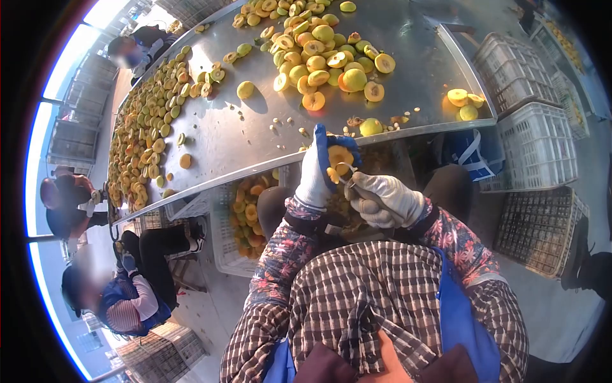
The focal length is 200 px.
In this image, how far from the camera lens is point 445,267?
0.781ft

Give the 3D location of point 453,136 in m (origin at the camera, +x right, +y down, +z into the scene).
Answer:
(0.506, -0.242, 0.619)

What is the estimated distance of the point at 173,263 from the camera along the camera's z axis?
45.77 inches

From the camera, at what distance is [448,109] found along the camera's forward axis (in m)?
0.45

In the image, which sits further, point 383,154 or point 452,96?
point 383,154

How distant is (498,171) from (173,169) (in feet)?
4.29

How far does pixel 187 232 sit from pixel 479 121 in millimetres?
1541

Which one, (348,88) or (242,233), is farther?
(242,233)

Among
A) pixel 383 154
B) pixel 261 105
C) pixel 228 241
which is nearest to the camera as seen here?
pixel 261 105

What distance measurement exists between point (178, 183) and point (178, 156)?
0.12 m

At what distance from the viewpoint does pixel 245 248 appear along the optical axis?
83.0 cm

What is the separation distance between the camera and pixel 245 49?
1.828 ft

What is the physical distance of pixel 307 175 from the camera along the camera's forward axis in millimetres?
335

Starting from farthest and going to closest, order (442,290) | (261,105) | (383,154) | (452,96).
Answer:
(383,154)
(261,105)
(452,96)
(442,290)

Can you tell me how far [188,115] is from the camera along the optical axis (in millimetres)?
623

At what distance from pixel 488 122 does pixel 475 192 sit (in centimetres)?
52.5

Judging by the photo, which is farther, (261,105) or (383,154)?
(383,154)

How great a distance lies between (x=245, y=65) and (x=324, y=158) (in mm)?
594

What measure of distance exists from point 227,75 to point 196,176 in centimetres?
41.3

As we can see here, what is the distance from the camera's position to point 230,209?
2.807ft

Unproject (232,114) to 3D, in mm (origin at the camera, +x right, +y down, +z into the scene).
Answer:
(-316, -287, 572)

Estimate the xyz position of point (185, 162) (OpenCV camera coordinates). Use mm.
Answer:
(-528, -135, 596)

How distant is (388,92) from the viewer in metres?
0.48
